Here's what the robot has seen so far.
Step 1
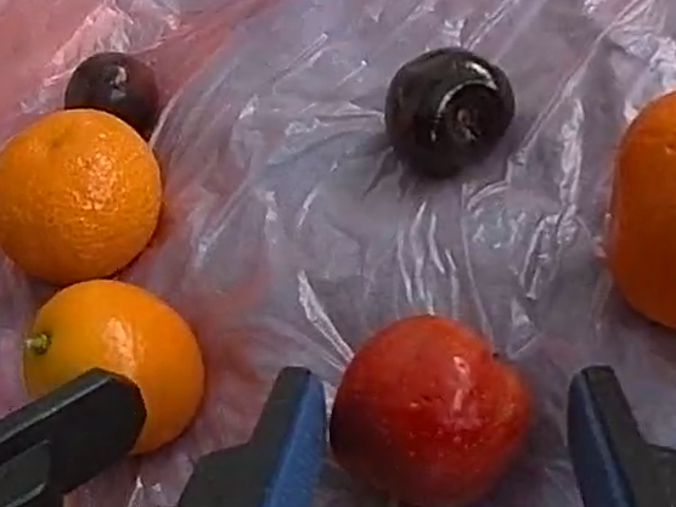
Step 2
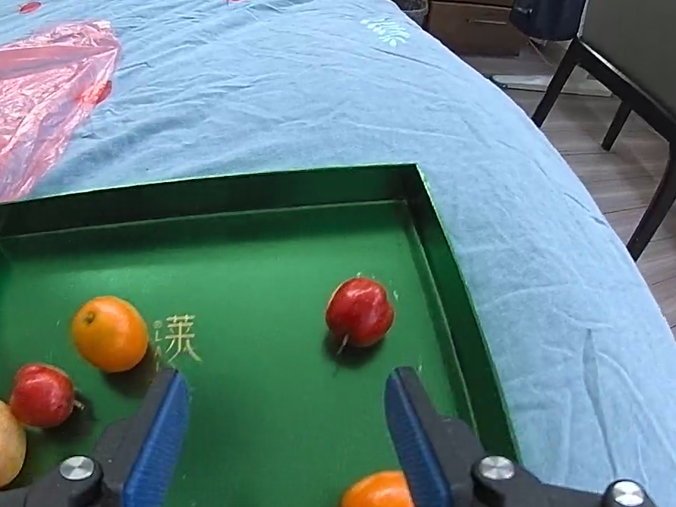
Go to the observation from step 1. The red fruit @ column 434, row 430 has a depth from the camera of 115 millimeters.
